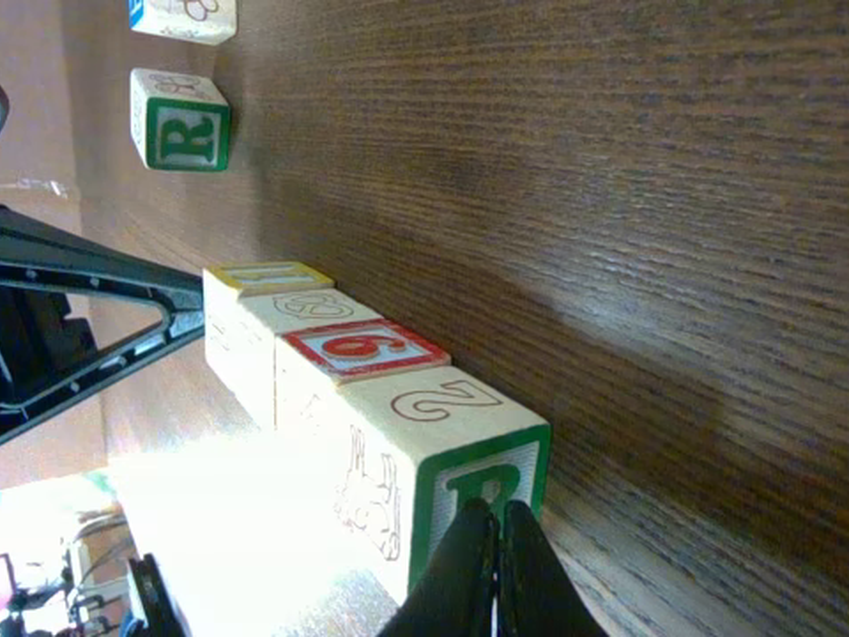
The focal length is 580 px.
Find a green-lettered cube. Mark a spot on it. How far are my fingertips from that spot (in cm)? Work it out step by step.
Where the fingertips would meet: at (490, 527), depth ≈ 9.5 cm
Green-lettered cube: at (181, 107), depth ≈ 22.0 cm
Forward = object depth − fingertip depth = 22.0 − 9.5 = 12.5 cm
Right of the fingertips ≈ -12.0 cm
Down from the fingertips ≈ -11.6 cm
Straight-line distance = √(forward² + right² + down²) = √(12.5² + (-12.0)² + (-11.6)²) = 20.9 cm
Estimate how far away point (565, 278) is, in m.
0.101
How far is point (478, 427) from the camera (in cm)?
10.0
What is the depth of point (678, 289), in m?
0.084
